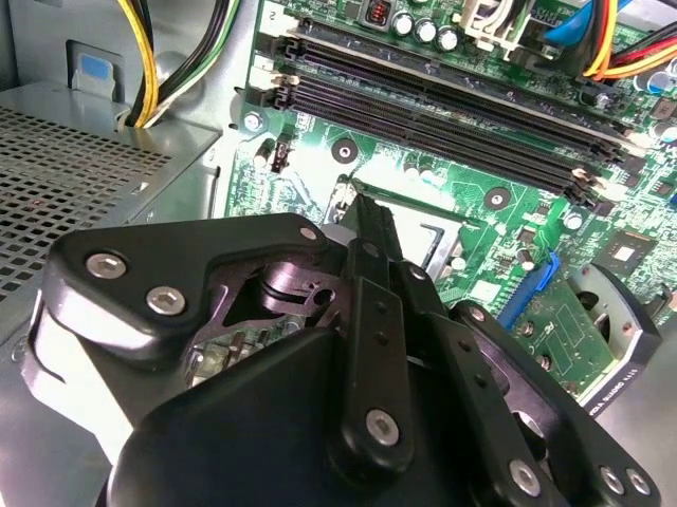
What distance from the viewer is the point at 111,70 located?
0.622 ft

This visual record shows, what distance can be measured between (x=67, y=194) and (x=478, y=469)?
0.135 m

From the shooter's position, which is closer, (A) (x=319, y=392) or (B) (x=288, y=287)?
(A) (x=319, y=392)

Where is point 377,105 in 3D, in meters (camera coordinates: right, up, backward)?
(0.017, 0.062, -0.176)

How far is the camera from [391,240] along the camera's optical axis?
0.464ft

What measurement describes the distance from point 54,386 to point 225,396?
0.117 ft

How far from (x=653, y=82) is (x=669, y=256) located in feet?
0.299

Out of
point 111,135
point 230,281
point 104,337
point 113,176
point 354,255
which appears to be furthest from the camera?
point 111,135

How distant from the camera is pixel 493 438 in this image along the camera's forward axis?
0.071 meters

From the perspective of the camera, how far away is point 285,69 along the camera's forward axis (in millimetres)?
167

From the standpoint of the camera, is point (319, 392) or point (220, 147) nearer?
point (319, 392)

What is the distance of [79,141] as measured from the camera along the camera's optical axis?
158 millimetres

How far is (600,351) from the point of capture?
0.158m

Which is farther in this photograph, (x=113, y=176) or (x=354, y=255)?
(x=113, y=176)

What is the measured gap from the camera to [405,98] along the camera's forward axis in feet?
0.577

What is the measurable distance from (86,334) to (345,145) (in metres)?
0.144

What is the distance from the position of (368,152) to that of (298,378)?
136 millimetres

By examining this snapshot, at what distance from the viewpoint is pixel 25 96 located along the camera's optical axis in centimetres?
17.4

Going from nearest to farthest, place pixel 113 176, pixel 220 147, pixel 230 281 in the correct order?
pixel 230 281 < pixel 113 176 < pixel 220 147

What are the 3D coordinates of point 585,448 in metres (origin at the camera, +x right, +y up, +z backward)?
(0.051, -0.040, -0.084)

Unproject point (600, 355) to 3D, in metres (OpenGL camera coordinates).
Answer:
(0.100, -0.040, -0.157)

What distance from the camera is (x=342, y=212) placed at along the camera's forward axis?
0.673ft

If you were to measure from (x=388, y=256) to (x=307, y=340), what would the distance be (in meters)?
0.051
